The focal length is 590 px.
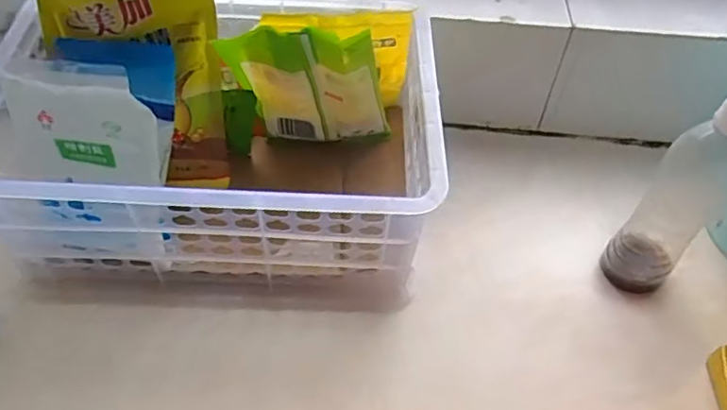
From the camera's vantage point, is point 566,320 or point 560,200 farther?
point 560,200

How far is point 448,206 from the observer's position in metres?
0.600

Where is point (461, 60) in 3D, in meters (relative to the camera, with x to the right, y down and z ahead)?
(0.100, -0.147, 0.604)

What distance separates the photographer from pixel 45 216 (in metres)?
0.435

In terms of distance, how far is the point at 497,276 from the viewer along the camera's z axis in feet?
1.816

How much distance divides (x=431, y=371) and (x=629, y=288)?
8.13 inches

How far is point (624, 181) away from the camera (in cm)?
60.7

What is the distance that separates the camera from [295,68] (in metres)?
0.479

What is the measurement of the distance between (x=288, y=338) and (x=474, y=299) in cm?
17.0

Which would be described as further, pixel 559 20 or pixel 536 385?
pixel 559 20

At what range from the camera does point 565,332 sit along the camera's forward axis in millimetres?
519

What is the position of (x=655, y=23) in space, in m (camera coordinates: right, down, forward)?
(0.285, -0.177, 0.576)

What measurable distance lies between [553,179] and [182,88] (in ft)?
1.246

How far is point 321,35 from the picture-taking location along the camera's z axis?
43.2 centimetres

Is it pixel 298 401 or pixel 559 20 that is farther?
pixel 559 20

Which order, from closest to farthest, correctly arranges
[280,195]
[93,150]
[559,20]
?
[280,195]
[93,150]
[559,20]

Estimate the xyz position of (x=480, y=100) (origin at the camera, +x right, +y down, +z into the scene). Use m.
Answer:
(0.127, -0.114, 0.644)

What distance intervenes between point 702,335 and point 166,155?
1.636ft

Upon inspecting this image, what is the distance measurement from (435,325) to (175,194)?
9.70 inches

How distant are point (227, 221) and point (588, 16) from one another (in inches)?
15.94

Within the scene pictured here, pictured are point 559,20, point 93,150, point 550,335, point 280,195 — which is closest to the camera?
point 280,195

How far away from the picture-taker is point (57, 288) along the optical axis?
499mm

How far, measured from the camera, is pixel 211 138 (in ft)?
1.745
